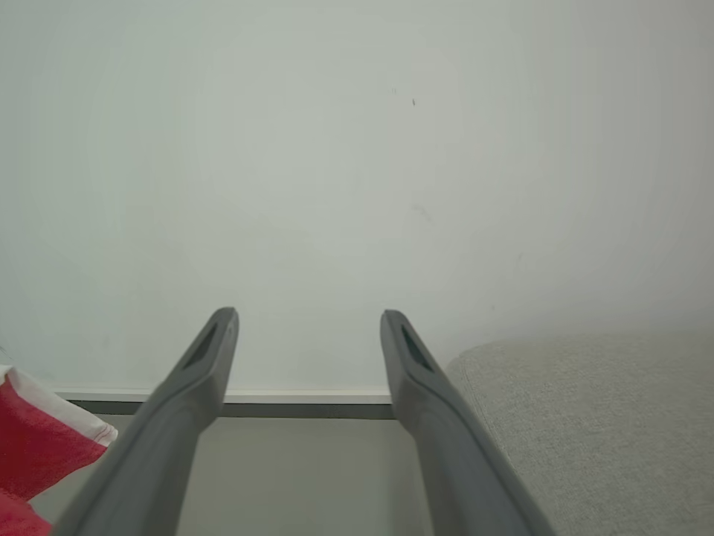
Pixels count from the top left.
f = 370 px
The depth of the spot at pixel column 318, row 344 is 0.698 m.
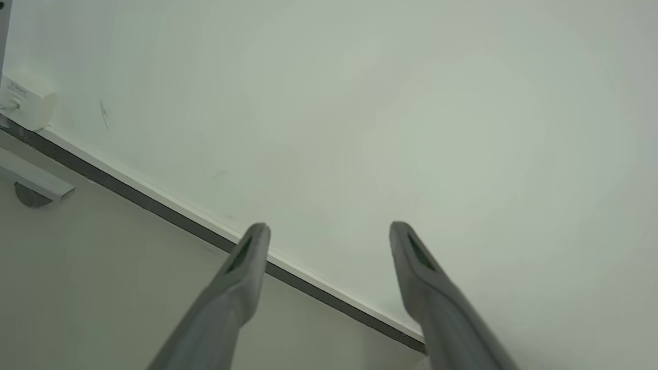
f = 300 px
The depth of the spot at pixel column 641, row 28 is 0.536 m.
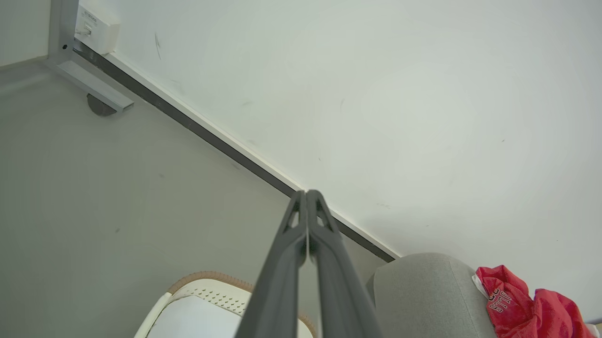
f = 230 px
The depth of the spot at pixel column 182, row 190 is 0.592 m.
